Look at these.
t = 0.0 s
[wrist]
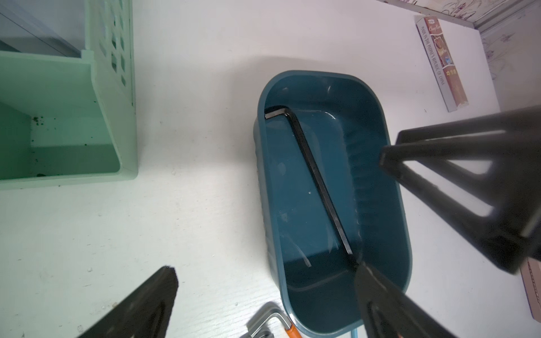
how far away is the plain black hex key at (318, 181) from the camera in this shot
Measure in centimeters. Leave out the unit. 25.7
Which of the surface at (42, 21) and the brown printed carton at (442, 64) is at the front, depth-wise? surface at (42, 21)
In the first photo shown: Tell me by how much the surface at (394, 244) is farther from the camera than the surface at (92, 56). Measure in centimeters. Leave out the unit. 11.2
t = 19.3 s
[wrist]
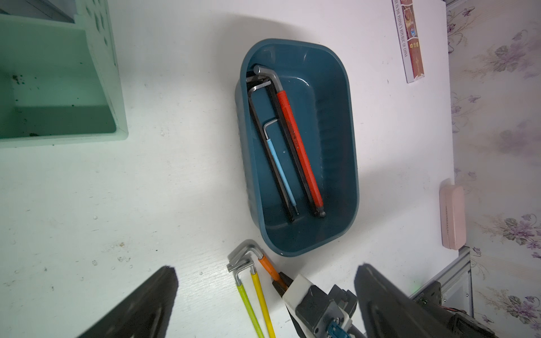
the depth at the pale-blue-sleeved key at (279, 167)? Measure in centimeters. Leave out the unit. 29.2
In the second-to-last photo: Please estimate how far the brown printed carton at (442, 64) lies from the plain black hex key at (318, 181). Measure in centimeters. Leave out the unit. 38.9
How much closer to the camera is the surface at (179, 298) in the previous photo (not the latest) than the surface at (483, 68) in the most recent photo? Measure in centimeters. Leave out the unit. 34.5
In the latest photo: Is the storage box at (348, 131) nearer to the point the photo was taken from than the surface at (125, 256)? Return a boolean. false
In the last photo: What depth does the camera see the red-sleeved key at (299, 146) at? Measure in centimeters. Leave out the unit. 29.5
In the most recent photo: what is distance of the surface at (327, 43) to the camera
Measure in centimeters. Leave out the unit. 34.3
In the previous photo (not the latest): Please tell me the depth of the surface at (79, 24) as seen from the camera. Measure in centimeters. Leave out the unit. 16.9
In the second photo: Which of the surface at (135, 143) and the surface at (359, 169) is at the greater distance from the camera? surface at (359, 169)
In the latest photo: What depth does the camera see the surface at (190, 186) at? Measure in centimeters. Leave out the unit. 24.5
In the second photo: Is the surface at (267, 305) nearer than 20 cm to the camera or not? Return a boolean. false
